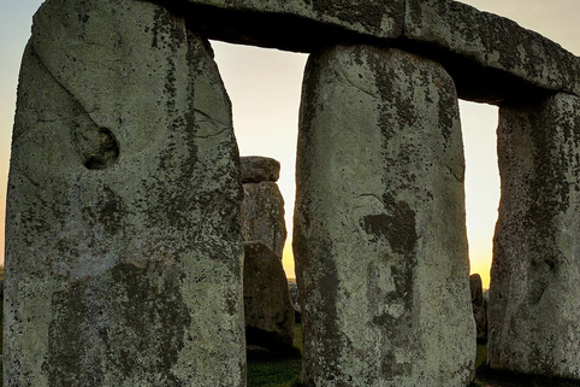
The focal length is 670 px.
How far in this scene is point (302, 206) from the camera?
6.32 m

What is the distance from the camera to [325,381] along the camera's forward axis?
595 cm

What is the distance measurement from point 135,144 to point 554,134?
16.7 ft

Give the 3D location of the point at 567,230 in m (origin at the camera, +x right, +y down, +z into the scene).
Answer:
(3.20, 0.43, 7.81)

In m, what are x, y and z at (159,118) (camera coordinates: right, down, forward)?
(-1.04, -0.59, 5.31)

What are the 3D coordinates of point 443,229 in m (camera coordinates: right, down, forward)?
(1.50, 0.35, 6.60)

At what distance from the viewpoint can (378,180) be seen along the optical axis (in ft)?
20.5

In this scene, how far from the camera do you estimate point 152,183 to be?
5.19 meters

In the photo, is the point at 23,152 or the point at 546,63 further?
the point at 546,63

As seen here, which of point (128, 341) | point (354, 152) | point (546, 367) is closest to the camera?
point (128, 341)

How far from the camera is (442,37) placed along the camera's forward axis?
669cm

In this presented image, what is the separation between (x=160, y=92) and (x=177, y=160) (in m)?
0.58

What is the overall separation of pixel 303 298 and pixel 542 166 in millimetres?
3624

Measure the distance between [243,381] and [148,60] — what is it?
2685 millimetres

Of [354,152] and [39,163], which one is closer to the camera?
[39,163]

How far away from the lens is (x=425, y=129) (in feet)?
21.7

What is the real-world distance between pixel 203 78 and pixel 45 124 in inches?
51.9

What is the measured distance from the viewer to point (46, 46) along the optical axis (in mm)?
5270

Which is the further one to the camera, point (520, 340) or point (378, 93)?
point (520, 340)

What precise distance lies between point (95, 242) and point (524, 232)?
5289 mm

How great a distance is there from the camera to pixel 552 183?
7926mm

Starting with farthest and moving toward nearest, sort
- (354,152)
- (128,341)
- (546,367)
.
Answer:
(546,367), (354,152), (128,341)

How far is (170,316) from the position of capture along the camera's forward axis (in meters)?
5.07
